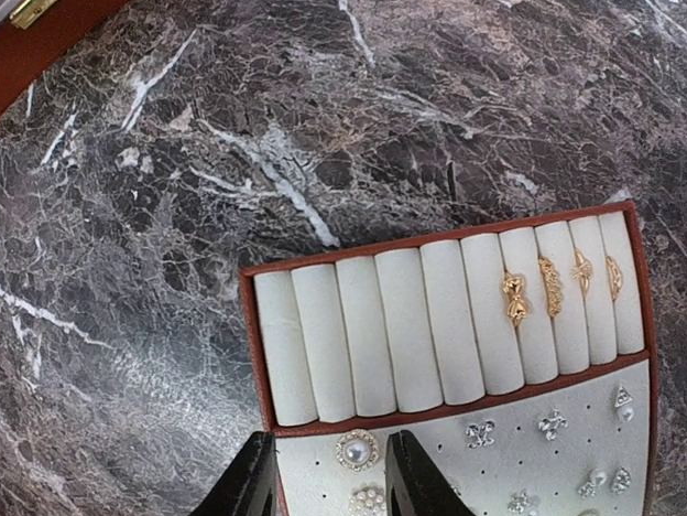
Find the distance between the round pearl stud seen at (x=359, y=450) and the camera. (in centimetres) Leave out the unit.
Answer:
12.0
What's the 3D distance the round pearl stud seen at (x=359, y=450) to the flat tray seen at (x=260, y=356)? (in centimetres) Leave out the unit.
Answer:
4.9
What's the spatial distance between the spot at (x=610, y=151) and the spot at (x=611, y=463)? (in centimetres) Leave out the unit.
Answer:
13.7
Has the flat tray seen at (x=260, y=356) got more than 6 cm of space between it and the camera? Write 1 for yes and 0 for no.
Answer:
1
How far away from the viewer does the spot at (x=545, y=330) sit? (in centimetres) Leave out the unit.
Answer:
11.9
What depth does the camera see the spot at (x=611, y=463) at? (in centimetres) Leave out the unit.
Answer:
10.7
